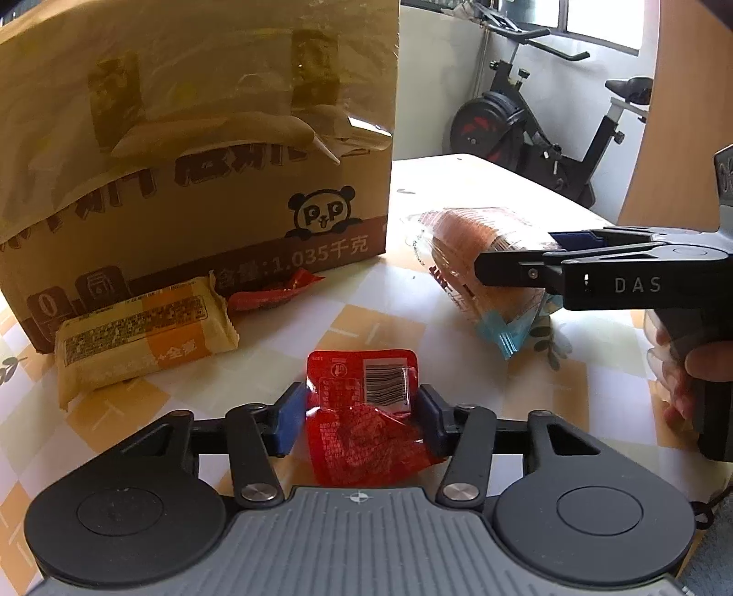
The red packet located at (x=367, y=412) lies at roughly 13 cm from the camera.
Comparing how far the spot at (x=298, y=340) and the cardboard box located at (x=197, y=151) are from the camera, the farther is the spot at (x=298, y=340).
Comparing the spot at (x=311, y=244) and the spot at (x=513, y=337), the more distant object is the spot at (x=311, y=244).
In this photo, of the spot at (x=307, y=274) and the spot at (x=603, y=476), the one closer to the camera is the spot at (x=603, y=476).
